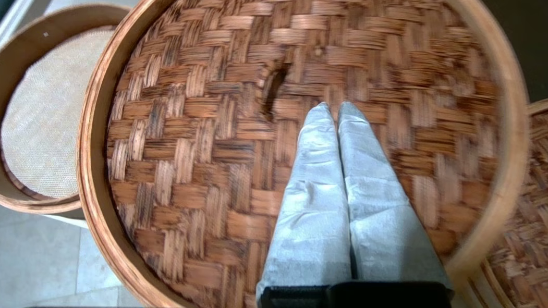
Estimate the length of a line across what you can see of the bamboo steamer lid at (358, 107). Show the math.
Physical size ≈ 27.9 cm
Opposite edges: (81, 142), (523, 87)
Apparent size = √((523 - 81)² + (142 - 87)²) = 445 px
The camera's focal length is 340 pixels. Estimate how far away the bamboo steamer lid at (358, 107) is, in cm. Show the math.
Distance = focal length · physical size / apparent size = 340 · 27.9 / 445 = 21.3 cm
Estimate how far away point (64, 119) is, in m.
0.422
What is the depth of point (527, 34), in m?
0.500
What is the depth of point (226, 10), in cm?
24.4
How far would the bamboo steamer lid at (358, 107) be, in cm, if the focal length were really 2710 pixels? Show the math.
Distance = focal length · physical size / apparent size = 2710 · 27.9 / 445 = 169.9 cm
